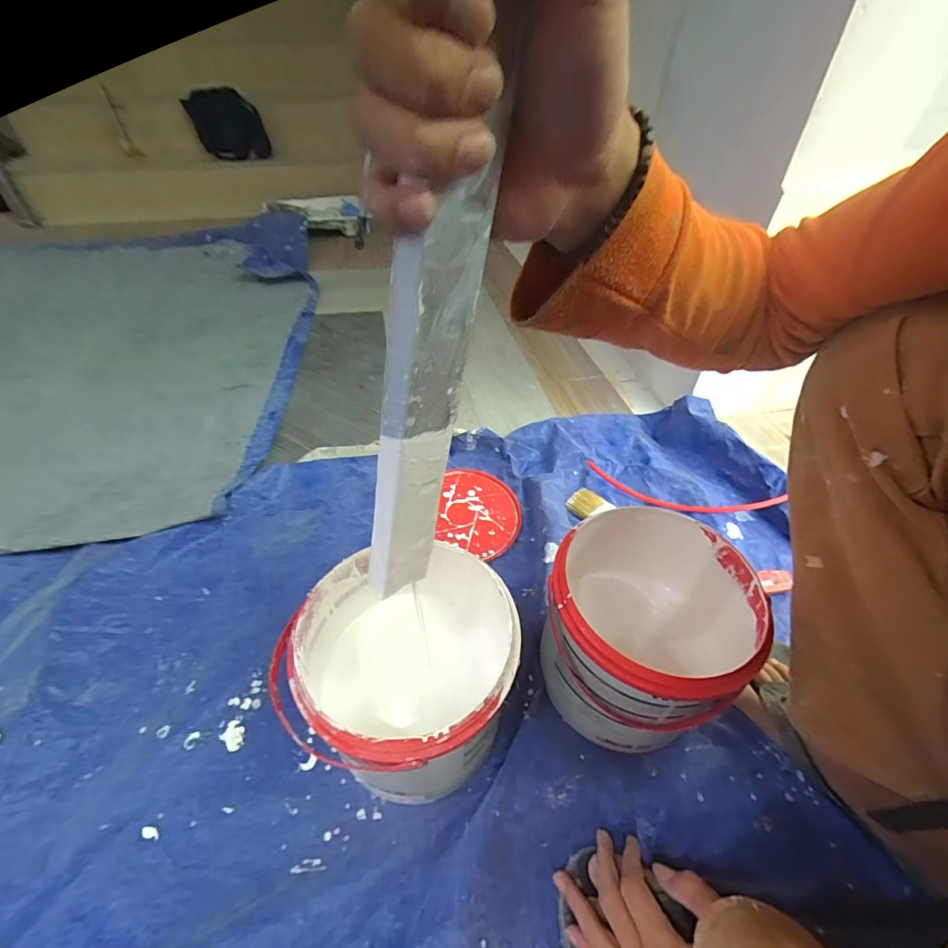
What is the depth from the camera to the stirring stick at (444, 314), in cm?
25.1
